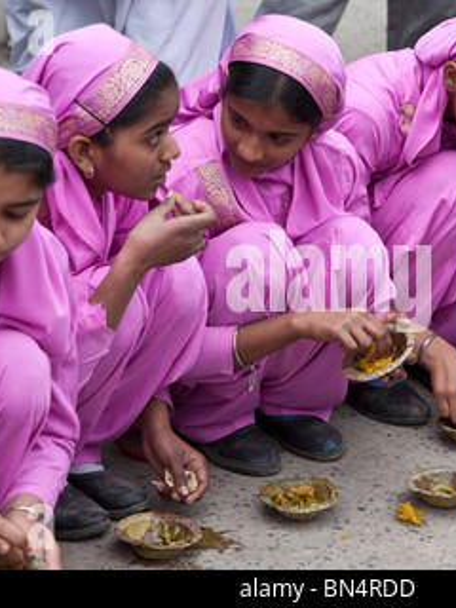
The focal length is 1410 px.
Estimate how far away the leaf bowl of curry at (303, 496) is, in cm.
321.1
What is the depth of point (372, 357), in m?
3.41
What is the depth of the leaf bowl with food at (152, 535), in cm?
299.8
